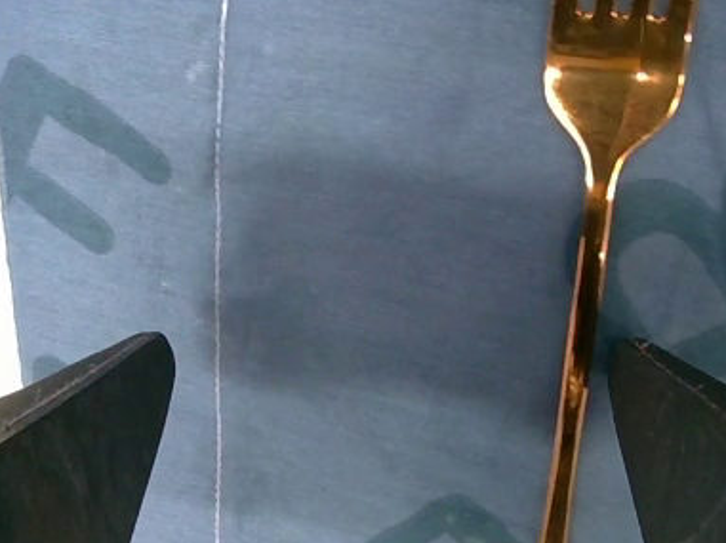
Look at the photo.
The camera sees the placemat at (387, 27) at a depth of 5.2 inches.
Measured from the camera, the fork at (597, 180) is 5.2 inches away.
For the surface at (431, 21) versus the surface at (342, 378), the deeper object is the surface at (342, 378).
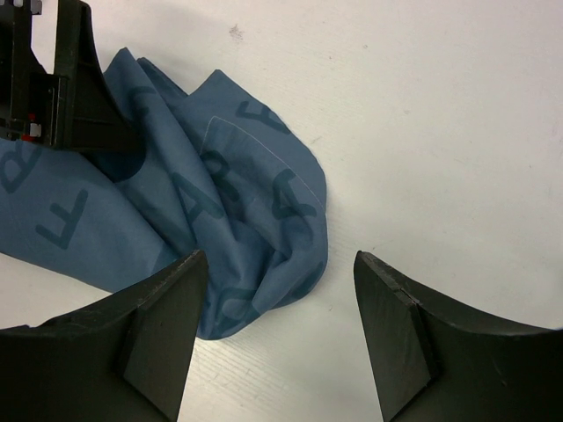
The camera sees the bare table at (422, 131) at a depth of 13.3 inches.
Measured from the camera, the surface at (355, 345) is 11.9 inches away.
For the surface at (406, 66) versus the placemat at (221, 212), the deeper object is the surface at (406, 66).
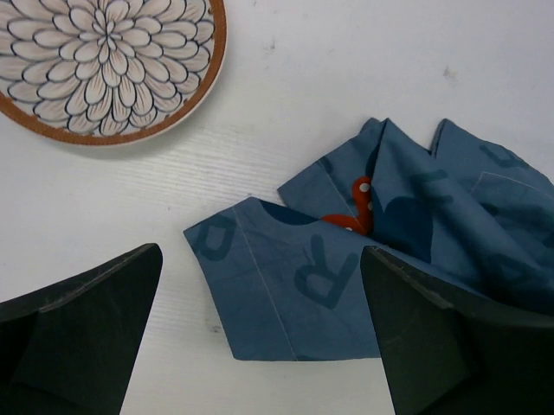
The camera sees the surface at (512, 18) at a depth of 14.5 inches.
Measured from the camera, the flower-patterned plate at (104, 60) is 11.5 inches away.
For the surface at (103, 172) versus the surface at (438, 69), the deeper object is the surface at (438, 69).
